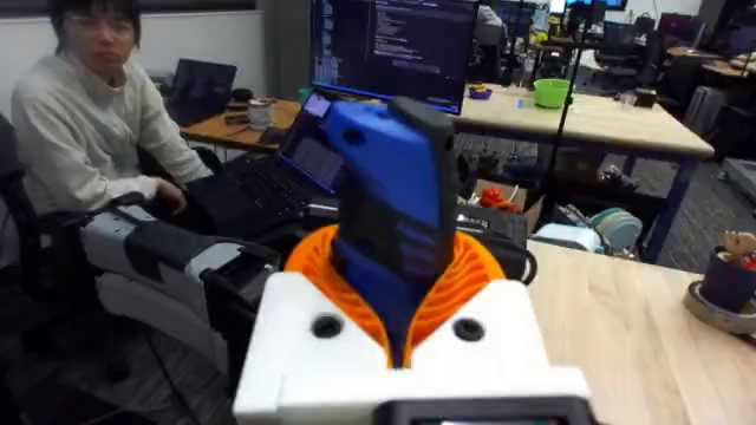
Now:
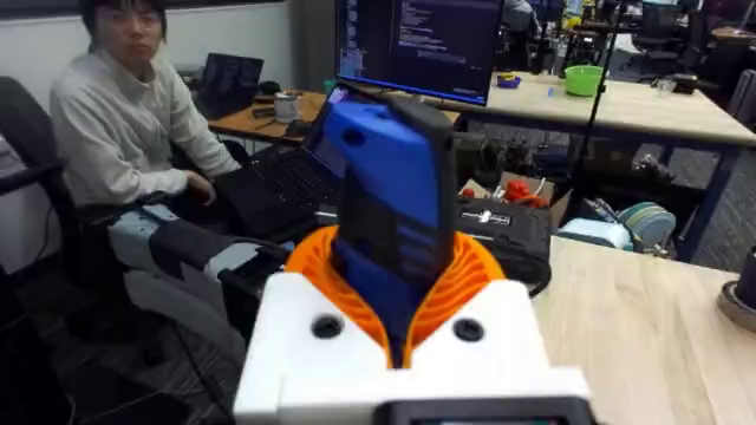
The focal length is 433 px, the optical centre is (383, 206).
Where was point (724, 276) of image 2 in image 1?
[689, 277]
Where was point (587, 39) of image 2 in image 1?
[554, 54]
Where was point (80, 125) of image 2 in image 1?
[44, 129]
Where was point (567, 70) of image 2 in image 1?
[536, 82]
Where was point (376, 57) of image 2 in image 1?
[351, 65]
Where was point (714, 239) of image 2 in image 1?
[673, 246]
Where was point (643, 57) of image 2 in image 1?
[604, 73]
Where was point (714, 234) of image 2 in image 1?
[673, 241]
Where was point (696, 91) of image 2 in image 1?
[655, 105]
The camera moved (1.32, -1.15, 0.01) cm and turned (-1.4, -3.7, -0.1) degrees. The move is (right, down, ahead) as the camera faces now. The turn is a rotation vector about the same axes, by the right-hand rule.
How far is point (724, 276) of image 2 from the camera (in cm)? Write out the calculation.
Same point in image 1: (689, 277)
Lens distortion: small
With the camera's turn undone = (689, 277) rotated by (1.4, 3.7, 0.1) degrees = (732, 270)
Shift in x = 732 - 724 = 8 px, too small to triangulate
Estimated depth ~ 75.3 cm
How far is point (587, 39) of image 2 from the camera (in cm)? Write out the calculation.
Same point in image 1: (554, 54)
Lens distortion: small
With the camera's turn undone = (554, 54) rotated by (1.4, 3.7, 0.1) degrees = (589, 38)
Shift in x = 589 - 587 = 2 px, too small to triangulate
Estimated depth ~ 267.8 cm
